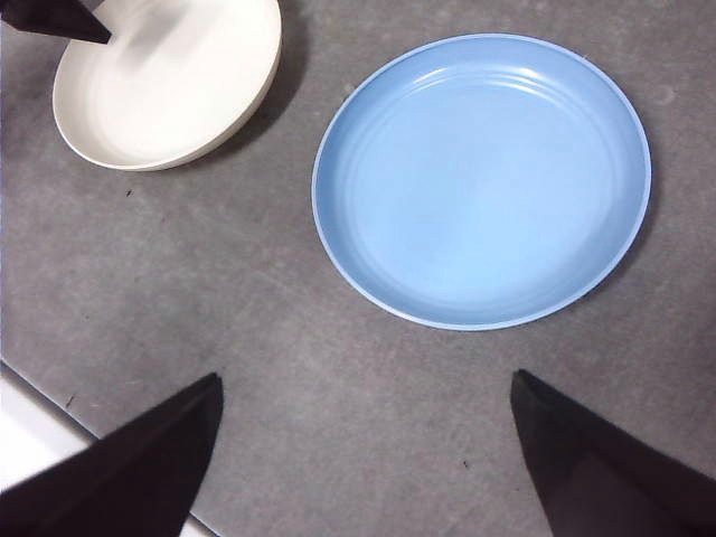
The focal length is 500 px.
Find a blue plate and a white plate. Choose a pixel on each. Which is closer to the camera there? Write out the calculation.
Blue plate: pixel (483, 170), depth ~ 32.7 cm
White plate: pixel (150, 100), depth ~ 41.3 cm
Depths: 32.7 < 41.3
Closer: blue plate
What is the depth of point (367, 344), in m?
0.312
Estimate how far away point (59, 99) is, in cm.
40.7
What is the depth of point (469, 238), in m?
0.315
